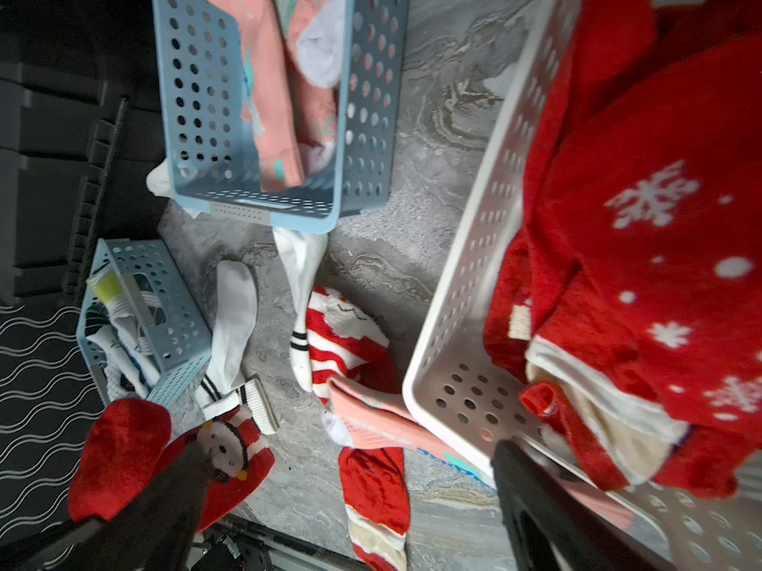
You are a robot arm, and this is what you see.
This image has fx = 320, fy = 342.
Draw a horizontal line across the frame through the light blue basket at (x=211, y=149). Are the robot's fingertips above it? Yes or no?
no
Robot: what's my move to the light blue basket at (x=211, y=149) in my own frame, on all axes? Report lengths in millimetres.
left 153, up 52 and forward 292
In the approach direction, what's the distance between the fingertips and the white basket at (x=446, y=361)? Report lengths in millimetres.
123
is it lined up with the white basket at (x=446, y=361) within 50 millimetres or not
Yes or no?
no
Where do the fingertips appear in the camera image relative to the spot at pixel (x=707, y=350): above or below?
below
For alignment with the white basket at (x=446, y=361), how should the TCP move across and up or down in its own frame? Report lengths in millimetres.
right 65 and down 67
